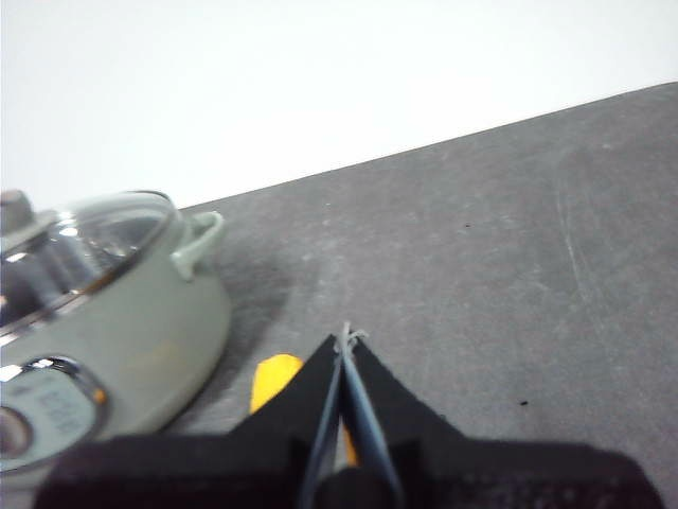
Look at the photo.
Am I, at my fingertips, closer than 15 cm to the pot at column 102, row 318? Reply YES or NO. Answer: NO
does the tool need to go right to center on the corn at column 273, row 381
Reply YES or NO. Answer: NO
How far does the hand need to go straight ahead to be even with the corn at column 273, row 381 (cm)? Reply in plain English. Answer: Moving straight along its axis, the tool tip reaches the level of the corn at column 273, row 381 after 14 cm.
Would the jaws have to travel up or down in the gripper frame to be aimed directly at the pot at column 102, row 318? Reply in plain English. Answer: In gripper coordinates, pointing straight at the pot at column 102, row 318 requires the gripper to move down.
